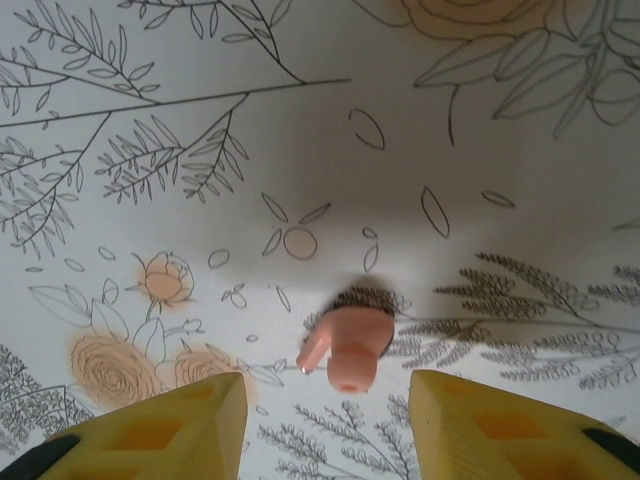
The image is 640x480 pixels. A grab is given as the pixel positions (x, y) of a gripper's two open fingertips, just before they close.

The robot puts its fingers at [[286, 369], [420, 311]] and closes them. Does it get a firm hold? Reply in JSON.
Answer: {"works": false, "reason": "slips"}

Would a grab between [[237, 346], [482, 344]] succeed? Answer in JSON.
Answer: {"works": true}

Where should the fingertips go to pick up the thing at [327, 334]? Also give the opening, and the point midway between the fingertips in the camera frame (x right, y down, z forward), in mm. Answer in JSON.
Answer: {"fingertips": [[301, 286], [371, 392]], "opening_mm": 37, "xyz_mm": [4, 28, 106]}

